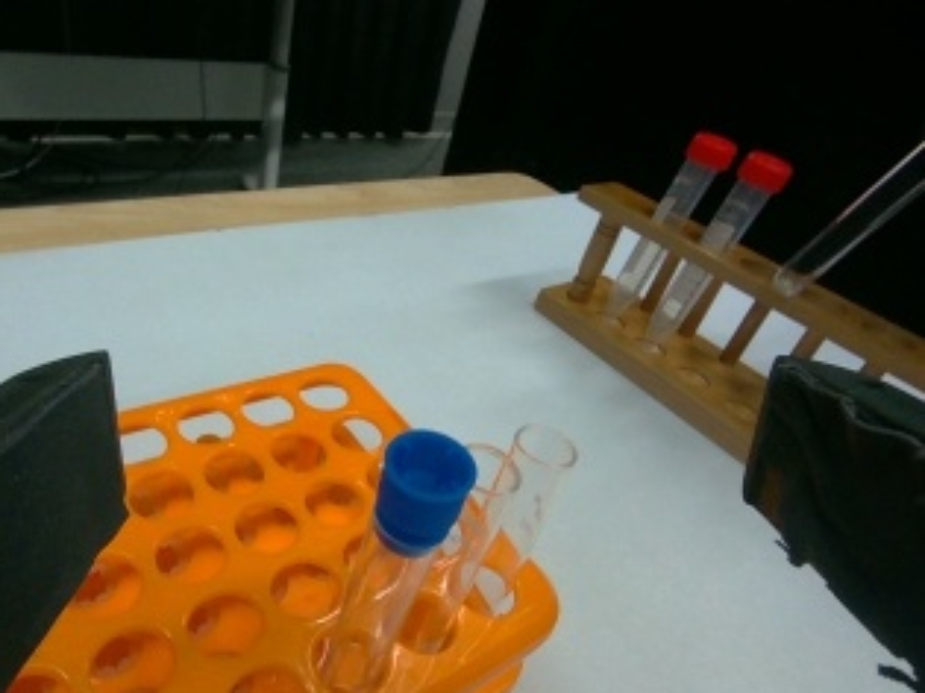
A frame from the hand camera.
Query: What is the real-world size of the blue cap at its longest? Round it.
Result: 2 cm
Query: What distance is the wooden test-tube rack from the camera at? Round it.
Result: 36 cm
